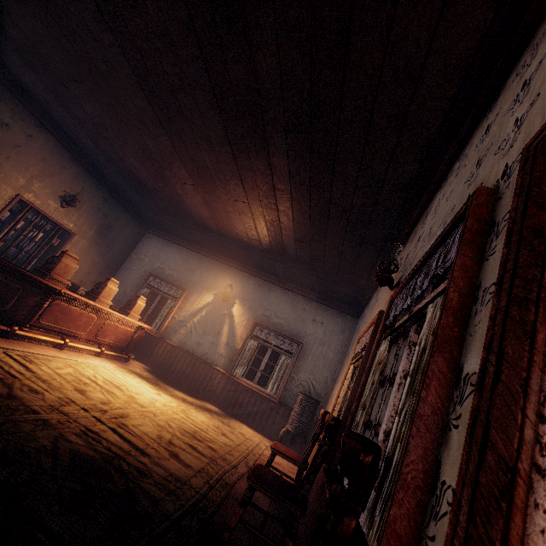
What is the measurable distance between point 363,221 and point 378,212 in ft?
1.18

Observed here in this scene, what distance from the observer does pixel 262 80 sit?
2986 mm

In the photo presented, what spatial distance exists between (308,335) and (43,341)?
5.84m

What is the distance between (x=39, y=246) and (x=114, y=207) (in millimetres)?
2239

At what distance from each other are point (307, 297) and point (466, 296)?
705cm

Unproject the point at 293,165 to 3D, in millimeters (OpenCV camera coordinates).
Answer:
(298, -1537, 3889)

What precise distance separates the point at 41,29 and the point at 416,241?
227 inches

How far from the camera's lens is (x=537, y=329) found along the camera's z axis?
0.59 metres

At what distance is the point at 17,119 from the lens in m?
5.64

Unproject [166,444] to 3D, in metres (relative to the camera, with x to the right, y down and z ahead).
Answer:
(-1.28, 2.08, 3.30)

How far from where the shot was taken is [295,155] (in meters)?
3.72

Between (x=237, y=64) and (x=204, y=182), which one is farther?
(x=204, y=182)

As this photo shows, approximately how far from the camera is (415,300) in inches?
86.8

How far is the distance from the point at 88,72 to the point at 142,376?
575 cm

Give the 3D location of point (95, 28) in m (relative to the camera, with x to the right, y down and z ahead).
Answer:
(-2.21, -3.04, 3.39)

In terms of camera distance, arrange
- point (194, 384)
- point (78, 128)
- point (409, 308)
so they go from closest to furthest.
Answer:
point (409, 308) < point (78, 128) < point (194, 384)

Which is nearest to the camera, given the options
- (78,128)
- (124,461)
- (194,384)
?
(124,461)

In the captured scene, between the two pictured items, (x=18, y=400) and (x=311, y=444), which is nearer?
(x=18, y=400)

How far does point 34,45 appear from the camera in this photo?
13.7 feet

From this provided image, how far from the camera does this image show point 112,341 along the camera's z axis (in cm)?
630

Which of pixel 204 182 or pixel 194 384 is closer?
pixel 204 182

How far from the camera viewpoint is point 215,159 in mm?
4602

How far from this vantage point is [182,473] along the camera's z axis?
9.29ft
